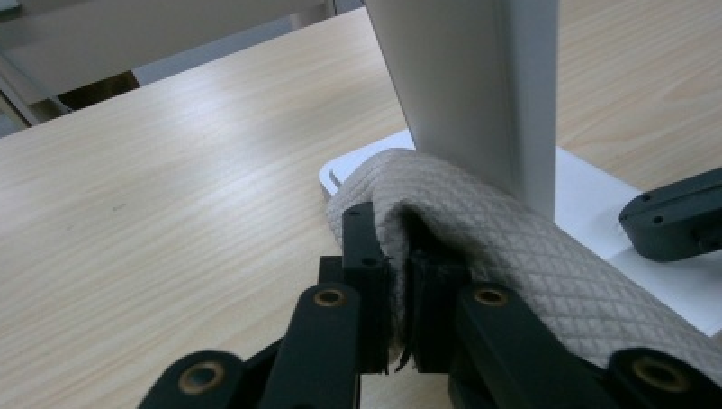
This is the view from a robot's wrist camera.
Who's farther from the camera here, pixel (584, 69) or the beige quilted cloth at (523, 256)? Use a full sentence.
Between pixel (584, 69) and the beige quilted cloth at (523, 256), the more distant from the lens is pixel (584, 69).
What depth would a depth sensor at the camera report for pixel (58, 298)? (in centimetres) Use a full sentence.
The distance between the lens and pixel (58, 298) is 20.8 cm.
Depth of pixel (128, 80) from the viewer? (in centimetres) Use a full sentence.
Pixel (128, 80) is at a depth of 170.5 cm.
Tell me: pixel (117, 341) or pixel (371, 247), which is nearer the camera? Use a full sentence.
In this photo, of pixel (117, 341) and pixel (371, 247), the one closer to the camera is pixel (371, 247).
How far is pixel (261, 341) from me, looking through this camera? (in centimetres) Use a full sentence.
From the lens, pixel (261, 341) is about 17.1 cm away.
